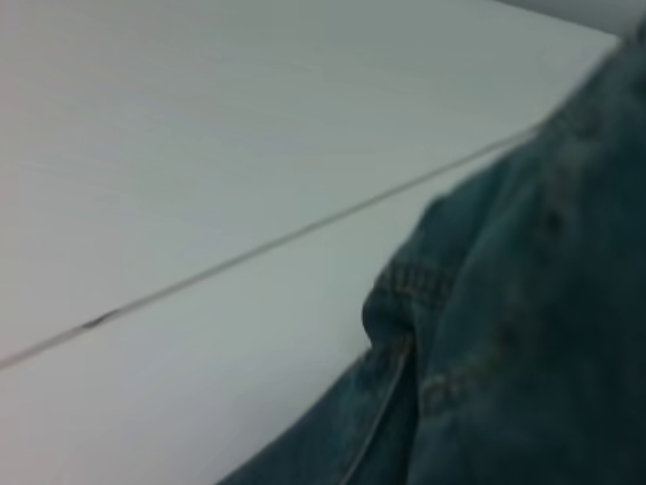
closer one? the spot at pixel [108, 119] / the spot at pixel [238, 290] Answer: The spot at pixel [238, 290], by the look of it.
How far apart, point to point, are the spot at pixel [108, 119] and the spot at pixel [135, 116]? I need it in meters. Answer: 0.016 m or so.
What's nearer the camera in this picture, the spot at pixel [135, 116] or the spot at pixel [265, 338]? Answer: That would be the spot at pixel [265, 338].
